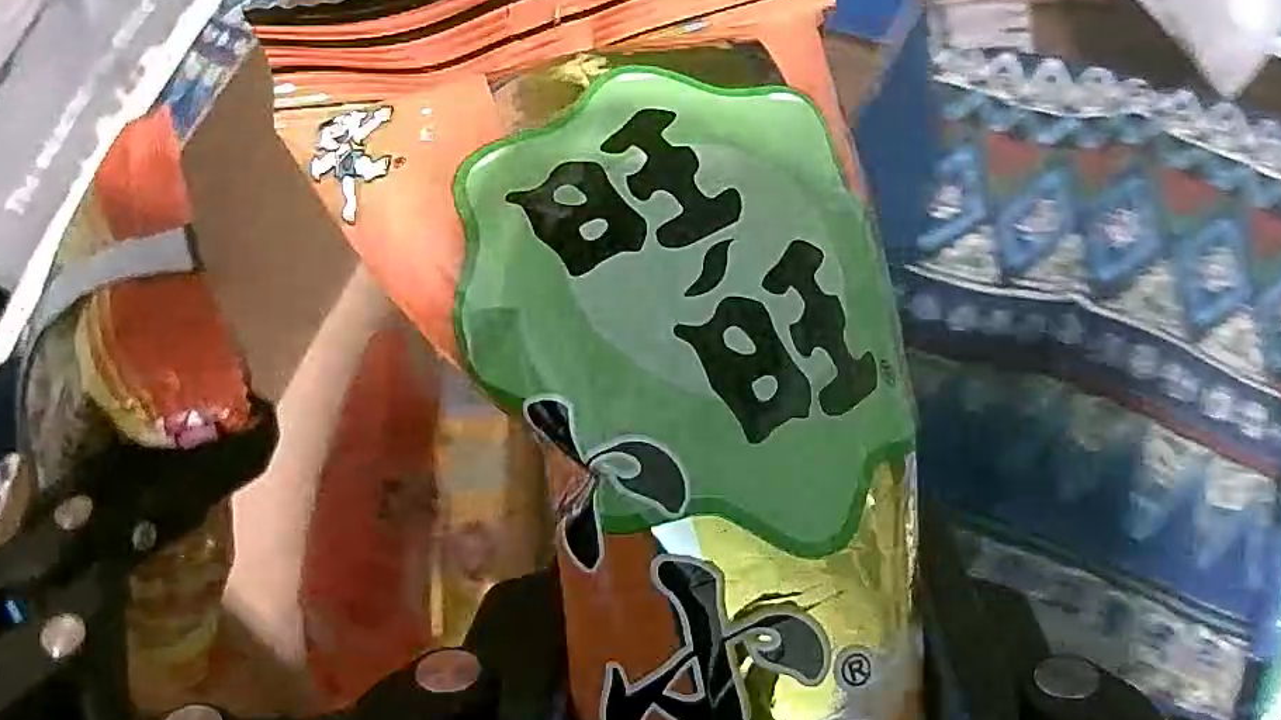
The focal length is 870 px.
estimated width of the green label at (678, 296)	4.6 cm
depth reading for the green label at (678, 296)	8.7 cm
